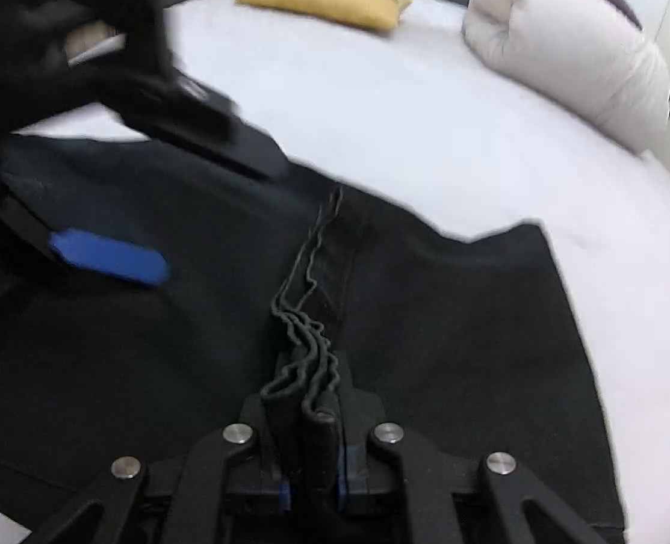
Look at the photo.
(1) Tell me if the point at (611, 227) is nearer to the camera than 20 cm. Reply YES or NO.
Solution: NO
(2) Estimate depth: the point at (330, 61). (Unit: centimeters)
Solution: 60.2 cm
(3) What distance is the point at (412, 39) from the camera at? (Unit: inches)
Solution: 36.6 in
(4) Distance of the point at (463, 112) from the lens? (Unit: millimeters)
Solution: 586 mm
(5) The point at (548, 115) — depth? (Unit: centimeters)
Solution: 78.6 cm
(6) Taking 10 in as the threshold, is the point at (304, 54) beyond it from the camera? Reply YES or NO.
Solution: YES
